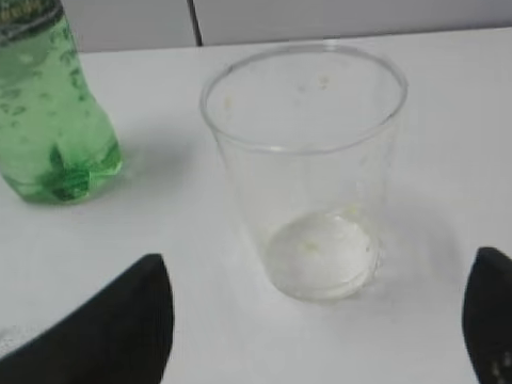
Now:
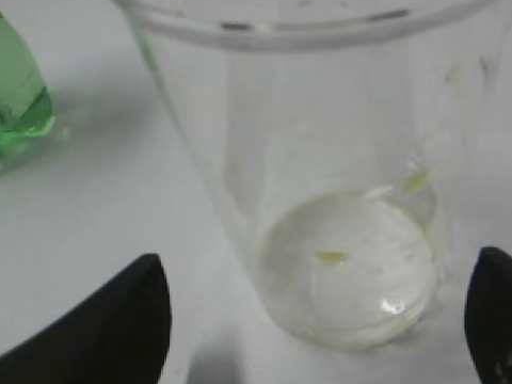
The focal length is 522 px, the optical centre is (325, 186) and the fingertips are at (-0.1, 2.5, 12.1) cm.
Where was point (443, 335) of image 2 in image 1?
[376, 294]
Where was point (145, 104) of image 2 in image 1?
[187, 150]
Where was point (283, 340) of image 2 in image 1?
[282, 296]
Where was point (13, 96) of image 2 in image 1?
[98, 149]
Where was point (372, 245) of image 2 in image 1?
[334, 240]
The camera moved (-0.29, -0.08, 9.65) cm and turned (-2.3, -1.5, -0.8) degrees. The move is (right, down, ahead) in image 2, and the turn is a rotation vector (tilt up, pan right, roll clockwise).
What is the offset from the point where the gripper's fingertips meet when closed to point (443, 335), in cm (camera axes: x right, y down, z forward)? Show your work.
Match in image 1: (376, 294)
Lens distortion: small
Corrected for the turn = (376, 294) rotated by (2.3, 1.5, 0.8) degrees = (388, 273)
Shift in y = 273 - 335 = -62 px
Pixels from centre = 273 - 186 = 87 px
Depth = (focal length * move down - pixels from centre * move ahead) / shift = (522 * (-0.08) - 87 * 9.65) / (-62) = (-41.76 - 839.55) / (-62) = -881.31 / (-62) = 14.2 cm
Right of the camera = (x - centre x) * depth / focal length = (443 - 325) * 14.2 / 522 = 3.2 cm
Down from the camera = (y - centre y) * depth / focal length = (335 - 186) * 14.2 / 522 = 4.1 cm
From the fingertips = (right, down, depth) - fingertips = (3.2, 4.1, 14.2) - (-0.1, 2.5, 12.1) = (3.3, 1.6, 2.1) cm
Between the fingers? no
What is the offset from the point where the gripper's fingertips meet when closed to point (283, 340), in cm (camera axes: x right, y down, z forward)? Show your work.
Match in image 1: (282, 296)
Lens distortion: small
Corrected for the turn = (282, 296) rotated by (2.3, 1.5, 0.8) degrees = (295, 274)
Shift in y = 274 - 340 = -66 px
Pixels from centre = 274 - 186 = 88 px
Depth = (focal length * move down - pixels from centre * move ahead) / shift = (522 * (-0.08) - 88 * 9.65) / (-66) = (-41.76 - 849.2) / (-66) = -890.96 / (-66) = 13.5 cm
Right of the camera = (x - centre x) * depth / focal length = (283 - 325) * 13.5 / 522 = -1.1 cm
Down from the camera = (y - centre y) * depth / focal length = (340 - 186) * 13.5 / 522 = 4.0 cm
From the fingertips = (right, down, depth) - fingertips = (-1.1, 4.0, 13.5) - (-0.1, 2.5, 12.1) = (-1.0, 1.5, 1.4) cm
Between the fingers? no
